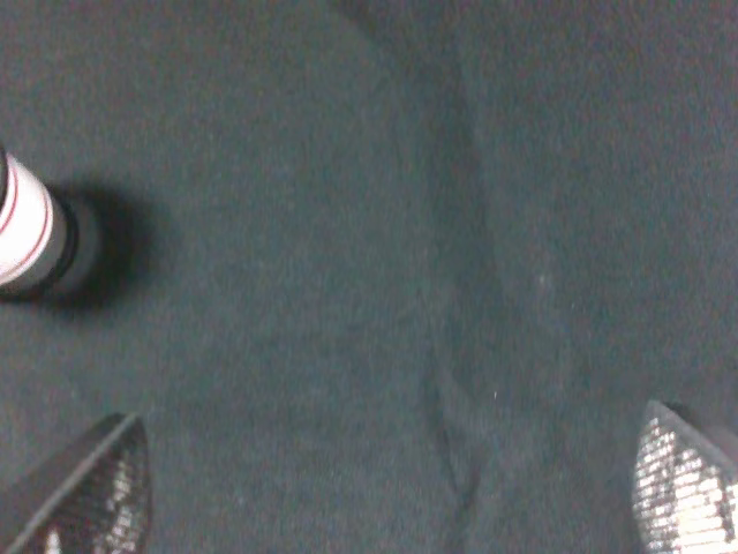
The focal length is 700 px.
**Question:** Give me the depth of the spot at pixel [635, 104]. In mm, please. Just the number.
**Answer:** 472

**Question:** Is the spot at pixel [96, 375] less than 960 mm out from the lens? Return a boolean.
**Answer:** true

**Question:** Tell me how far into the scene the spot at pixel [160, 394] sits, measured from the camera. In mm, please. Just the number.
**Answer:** 422

